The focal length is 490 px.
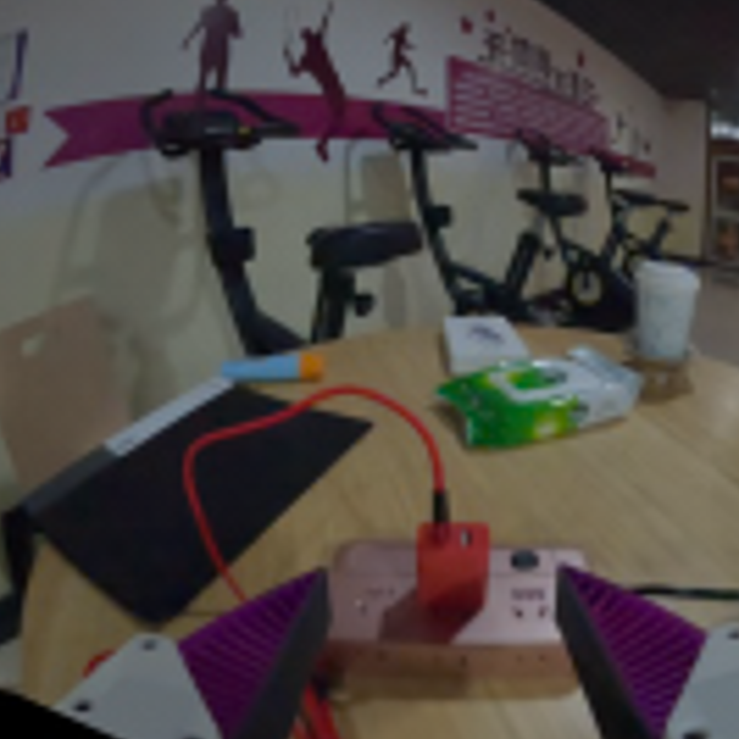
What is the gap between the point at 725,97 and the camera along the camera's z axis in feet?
14.309

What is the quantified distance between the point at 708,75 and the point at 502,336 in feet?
19.137

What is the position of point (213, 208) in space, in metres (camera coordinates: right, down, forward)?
(-0.526, -0.528, 1.488)

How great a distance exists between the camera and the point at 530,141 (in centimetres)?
287.5

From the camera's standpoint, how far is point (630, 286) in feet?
8.935

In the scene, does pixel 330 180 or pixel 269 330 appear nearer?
pixel 269 330

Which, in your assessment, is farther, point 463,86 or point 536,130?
point 536,130

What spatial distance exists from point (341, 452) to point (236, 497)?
0.114m

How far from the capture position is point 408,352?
0.723 meters

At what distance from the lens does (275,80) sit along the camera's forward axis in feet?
6.100

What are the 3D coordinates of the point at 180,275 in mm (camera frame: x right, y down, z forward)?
(-783, -387, 1863)

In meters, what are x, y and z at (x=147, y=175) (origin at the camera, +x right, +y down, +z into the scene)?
(-0.889, -0.751, 1.636)

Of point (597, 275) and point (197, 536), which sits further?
point (597, 275)

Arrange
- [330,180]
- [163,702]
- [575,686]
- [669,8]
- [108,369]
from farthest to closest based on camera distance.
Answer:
[669,8] → [330,180] → [108,369] → [575,686] → [163,702]

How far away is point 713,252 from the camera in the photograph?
5.684 metres

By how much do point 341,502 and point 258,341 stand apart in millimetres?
1194

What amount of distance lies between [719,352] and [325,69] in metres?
3.043

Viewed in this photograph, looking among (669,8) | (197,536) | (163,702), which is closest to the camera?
(163,702)

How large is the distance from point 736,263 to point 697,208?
1.015 m

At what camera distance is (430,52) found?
2.380 meters

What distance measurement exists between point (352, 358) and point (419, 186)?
1.771m

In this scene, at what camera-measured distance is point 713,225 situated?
558.4 cm

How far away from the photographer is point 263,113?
155.2 cm
